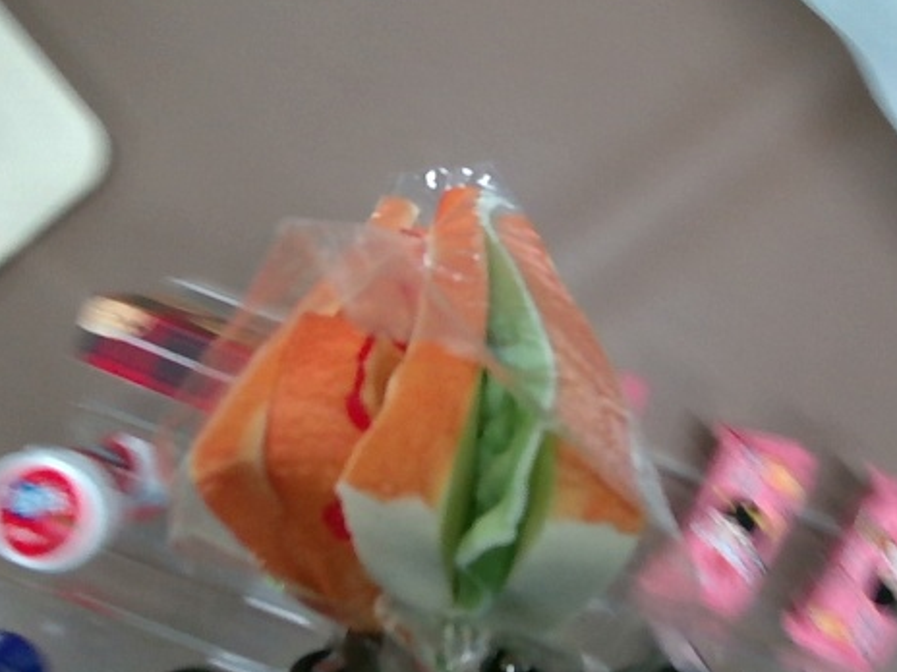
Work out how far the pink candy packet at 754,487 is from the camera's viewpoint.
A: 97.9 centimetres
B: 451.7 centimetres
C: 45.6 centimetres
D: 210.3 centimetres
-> C
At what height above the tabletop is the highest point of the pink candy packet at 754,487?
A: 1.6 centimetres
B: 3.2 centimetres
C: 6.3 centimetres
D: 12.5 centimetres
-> C
